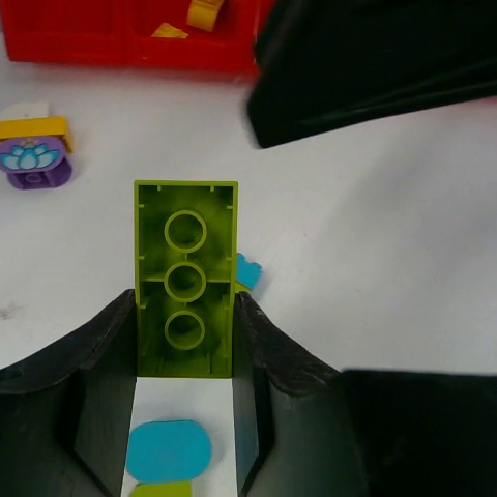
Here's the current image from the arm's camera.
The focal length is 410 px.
(1) Loading items starting from the right side of the image, is the purple lego located at column 32, row 161 loaded after or before the lime green lego located at column 184, row 217?
Solution: after
(2) With left and right reversed by mistake, which of the purple lego located at column 32, row 161 or the lime green lego located at column 184, row 217 would be picked as 'the one on the left'?
Solution: the lime green lego
(3) Is `depth(the purple lego located at column 32, row 161) - depth(the lime green lego located at column 184, row 217)` negative or positive?
Solution: positive
